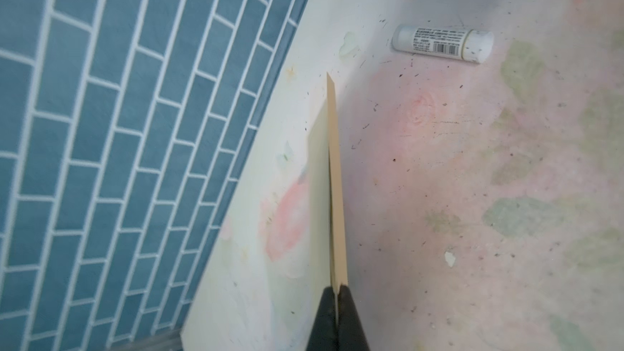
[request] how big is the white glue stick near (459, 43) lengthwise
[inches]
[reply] around 3.9 inches
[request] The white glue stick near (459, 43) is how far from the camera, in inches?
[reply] around 8.8 inches
